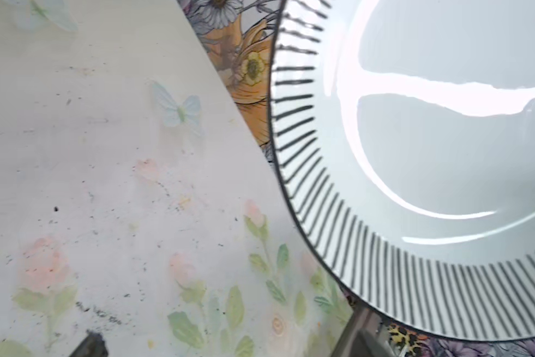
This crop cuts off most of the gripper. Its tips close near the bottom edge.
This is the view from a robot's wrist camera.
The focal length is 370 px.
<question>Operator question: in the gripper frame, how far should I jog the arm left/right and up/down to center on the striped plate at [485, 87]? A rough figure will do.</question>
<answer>11 centimetres right and 4 centimetres up.</answer>
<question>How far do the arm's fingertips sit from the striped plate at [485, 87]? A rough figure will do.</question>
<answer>About 15 centimetres.</answer>
